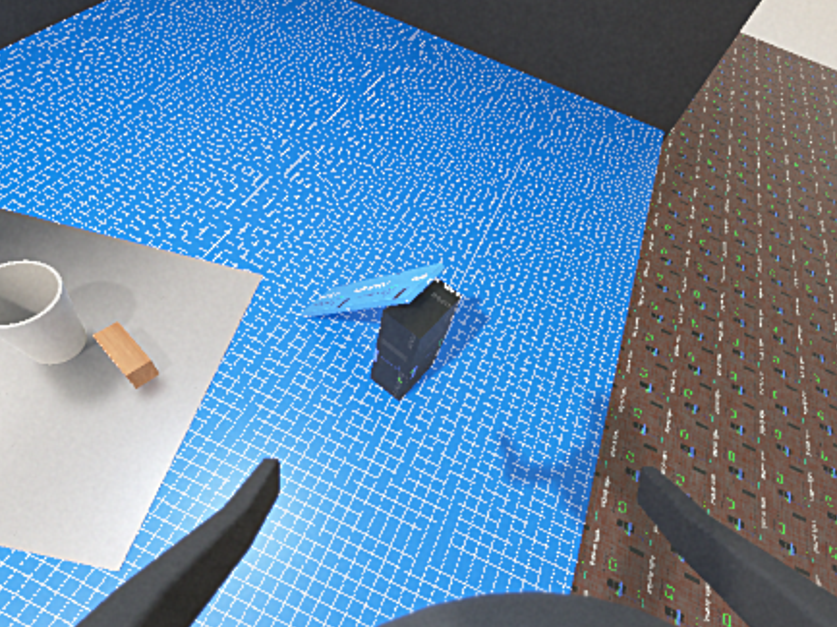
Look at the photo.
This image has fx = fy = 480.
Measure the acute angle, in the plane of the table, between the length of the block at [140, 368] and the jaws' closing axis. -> 42 deg
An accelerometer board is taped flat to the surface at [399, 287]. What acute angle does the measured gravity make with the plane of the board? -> 39 deg
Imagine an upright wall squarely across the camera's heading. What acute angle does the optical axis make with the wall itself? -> 35 deg
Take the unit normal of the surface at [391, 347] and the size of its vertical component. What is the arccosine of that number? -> 90 deg
